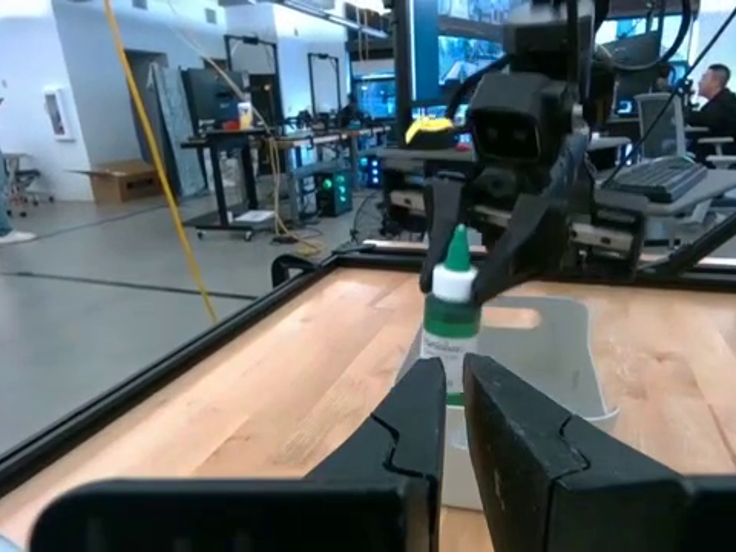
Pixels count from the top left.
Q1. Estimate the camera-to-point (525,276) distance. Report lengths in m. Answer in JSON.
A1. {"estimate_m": 0.30}

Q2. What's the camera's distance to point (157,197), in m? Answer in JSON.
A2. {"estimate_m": 6.52}

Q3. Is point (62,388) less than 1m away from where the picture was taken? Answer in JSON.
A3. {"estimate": false}

